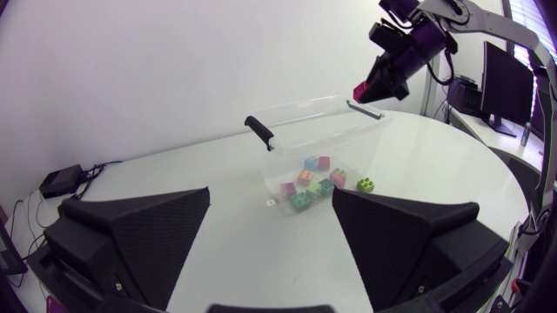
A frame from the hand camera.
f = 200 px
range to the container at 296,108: 46.5cm
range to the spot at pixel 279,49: 66.2cm
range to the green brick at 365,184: 42.1cm
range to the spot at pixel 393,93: 24.8cm
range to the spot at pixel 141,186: 48.1cm
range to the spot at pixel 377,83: 27.8cm
